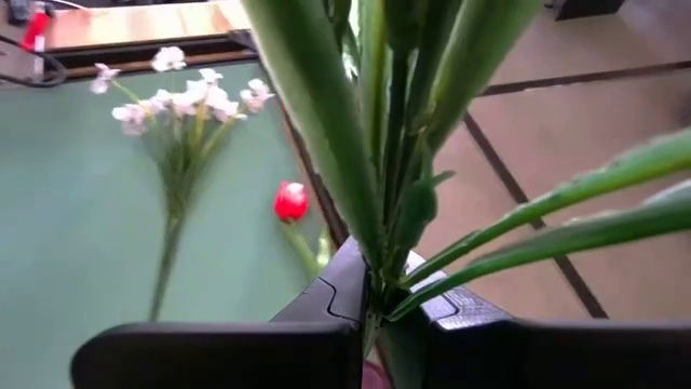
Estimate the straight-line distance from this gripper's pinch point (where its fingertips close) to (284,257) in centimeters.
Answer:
29.1

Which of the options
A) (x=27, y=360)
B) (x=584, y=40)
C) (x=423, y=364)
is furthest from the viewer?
(x=584, y=40)

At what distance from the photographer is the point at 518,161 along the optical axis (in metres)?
1.749

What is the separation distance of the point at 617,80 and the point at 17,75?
9.753 ft

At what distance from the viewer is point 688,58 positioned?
2607mm

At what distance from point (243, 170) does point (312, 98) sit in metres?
0.390

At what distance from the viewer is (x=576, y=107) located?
2073mm

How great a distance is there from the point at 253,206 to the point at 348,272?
350mm

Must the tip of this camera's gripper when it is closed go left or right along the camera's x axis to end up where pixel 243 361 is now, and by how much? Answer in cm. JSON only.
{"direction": "left", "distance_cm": 2.0}

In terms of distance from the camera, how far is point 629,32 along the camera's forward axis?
8.749ft

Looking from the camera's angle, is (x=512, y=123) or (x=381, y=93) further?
(x=512, y=123)

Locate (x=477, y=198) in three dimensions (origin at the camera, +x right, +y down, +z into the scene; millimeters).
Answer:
(606, 34, 1582)

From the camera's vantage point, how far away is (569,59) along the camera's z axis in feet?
7.655

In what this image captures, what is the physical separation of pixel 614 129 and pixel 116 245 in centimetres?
249.6

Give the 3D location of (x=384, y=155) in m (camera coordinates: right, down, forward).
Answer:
(0.009, -0.007, 0.073)

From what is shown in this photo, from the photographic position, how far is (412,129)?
0.226 feet

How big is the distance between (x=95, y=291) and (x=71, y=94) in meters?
0.268

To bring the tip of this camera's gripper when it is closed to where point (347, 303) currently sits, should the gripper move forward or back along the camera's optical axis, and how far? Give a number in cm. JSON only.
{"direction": "back", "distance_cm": 4.5}

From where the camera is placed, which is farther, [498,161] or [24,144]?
[498,161]

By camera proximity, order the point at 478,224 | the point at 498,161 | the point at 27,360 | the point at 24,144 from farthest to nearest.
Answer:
1. the point at 498,161
2. the point at 478,224
3. the point at 24,144
4. the point at 27,360

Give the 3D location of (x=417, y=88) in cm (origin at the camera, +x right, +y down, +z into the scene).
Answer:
(1.4, -1.9, 6.5)

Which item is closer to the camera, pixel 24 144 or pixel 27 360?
pixel 27 360

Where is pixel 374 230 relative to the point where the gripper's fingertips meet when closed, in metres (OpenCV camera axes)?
(-0.004, -0.010, -0.035)

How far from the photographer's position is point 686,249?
1.610 m

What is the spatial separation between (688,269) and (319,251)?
1971mm

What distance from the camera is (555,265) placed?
4.758ft

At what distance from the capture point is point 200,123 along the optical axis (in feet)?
1.391
